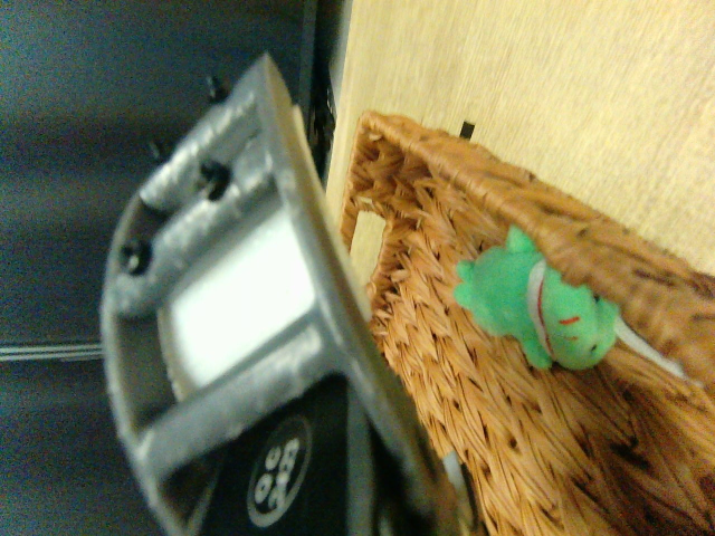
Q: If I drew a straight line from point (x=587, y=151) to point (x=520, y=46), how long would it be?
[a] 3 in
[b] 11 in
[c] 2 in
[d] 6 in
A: a
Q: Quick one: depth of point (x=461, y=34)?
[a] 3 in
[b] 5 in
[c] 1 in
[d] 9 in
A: d
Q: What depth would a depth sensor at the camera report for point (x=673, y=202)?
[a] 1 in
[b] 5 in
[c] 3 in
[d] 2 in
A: b
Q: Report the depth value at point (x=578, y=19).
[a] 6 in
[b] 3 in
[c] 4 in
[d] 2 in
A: a
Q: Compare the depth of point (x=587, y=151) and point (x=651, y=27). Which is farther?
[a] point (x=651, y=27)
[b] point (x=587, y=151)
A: b
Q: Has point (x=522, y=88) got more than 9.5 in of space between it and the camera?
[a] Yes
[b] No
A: b
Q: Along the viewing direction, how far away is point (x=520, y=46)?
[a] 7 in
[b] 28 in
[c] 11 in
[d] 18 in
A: a
